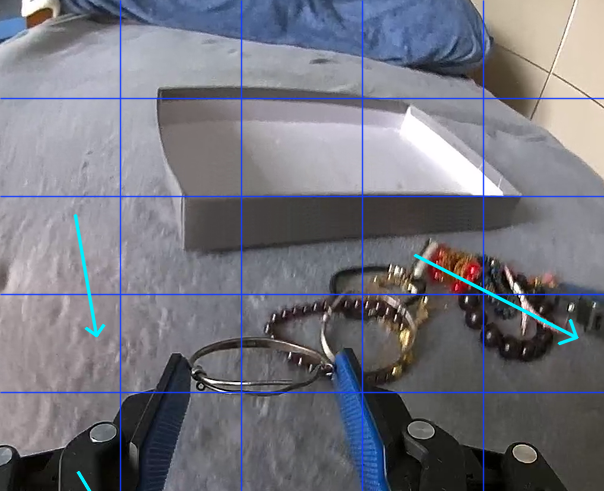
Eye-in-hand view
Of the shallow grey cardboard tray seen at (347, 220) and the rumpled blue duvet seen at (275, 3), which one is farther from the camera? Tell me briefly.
My answer is the rumpled blue duvet.
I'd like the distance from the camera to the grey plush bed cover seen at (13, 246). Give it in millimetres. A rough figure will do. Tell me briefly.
It's about 170mm away.
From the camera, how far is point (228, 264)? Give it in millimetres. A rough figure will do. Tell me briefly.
Somewhere near 199mm.
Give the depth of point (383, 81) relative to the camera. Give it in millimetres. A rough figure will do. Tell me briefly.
The depth is 679mm.
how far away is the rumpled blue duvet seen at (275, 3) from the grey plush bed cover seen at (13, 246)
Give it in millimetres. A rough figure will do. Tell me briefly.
Best guess: 957mm.
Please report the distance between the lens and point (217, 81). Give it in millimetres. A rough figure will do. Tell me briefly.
That's 453mm.
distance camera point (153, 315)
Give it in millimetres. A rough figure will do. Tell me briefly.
I'd estimate 162mm.
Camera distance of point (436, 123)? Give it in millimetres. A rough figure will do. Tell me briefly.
Maybe 385mm.
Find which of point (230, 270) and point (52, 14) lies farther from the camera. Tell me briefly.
Point (52, 14), I'd say.
